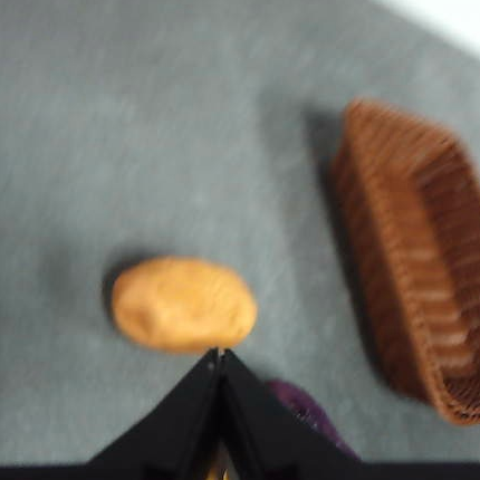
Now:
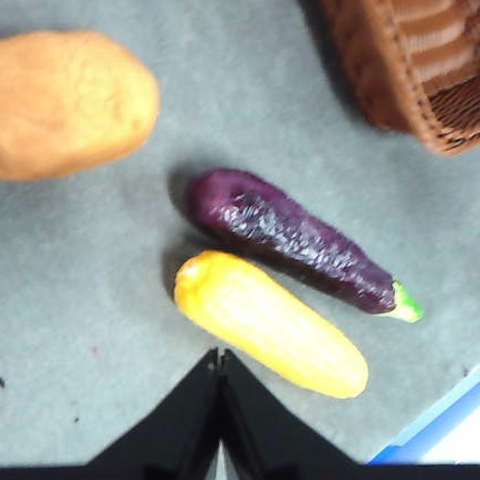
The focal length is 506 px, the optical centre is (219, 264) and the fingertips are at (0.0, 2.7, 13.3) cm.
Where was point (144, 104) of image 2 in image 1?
[248, 319]
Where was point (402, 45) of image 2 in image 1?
[424, 332]
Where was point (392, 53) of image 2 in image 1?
[417, 335]
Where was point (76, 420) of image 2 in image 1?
out of view
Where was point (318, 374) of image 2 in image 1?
out of view
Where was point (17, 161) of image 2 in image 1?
[162, 331]
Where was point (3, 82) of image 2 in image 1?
[175, 281]
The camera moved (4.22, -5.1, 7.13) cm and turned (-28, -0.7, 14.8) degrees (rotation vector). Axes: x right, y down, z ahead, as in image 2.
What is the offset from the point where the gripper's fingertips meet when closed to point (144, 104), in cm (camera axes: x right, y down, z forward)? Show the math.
Same point in image 1: (248, 319)
Lens distortion: small
Corrected for the turn = (248, 319) rotated by (28, 0.7, -14.8) degrees = (237, 53)
Shift in x = 237 − 144 = 93 px
Pixels from centre = 237 − 219 = 18 px
Depth = (focal length × move right − pixels from centre × move ahead) ÷ shift = (506 × 4.22 − 18 × 7.13) ÷ 93 = (2135.32 − 128.34) ÷ 93 = 2006.98 ÷ 93 = 21.6 cm
Right of the camera = (x − centre x) × depth ÷ focal length = (144 − 219) × 21.6 ÷ 506 = -3.2 cm
Down from the camera = (y − centre y) × depth ÷ focal length = (104 − 264) × 21.6 ÷ 506 = -6.8 cm
From the fingertips = (right, down, depth) − fingertips = (-3.2, -6.8, 21.6) − (0.0, 2.7, 13.3) = (-3.2, -9.5, 8.3) cm
Between the fingers? no
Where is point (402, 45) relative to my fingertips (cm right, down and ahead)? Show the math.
Same point in image 1: (424, 332)
Lens distortion: small
Corrected for the turn = (424, 332) rotated by (28, 0.7, -14.8) degrees = (426, 16)
Shift in y = 16 − 45 = -29 px
Pixels from centre = 16 − 264 = -248 px
Depth = (focal length × move down − pixels from centre × move ahead) ÷ shift = (506 × (-5.1) − (-248) × 7.13) ÷ (-29) = (-2580.6 − (-1768.24)) ÷ (-29) = -812.36 ÷ (-29) = 28.0 cm
Right of the camera = (x − centre x) × depth ÷ focal length = (402 − 219) × 28.0 ÷ 506 = 10.1 cm
Down from the camera = (y − centre y) × depth ÷ focal length = (45 − 264) × 28.0 ÷ 506 = -12.1 cm
From the fingertips = (right, down, depth) − fingertips = (10.1, -12.1, 28.0) − (0.0, 2.7, 13.3) = (10.1, -14.8, 14.7) cm
Between the fingers? no
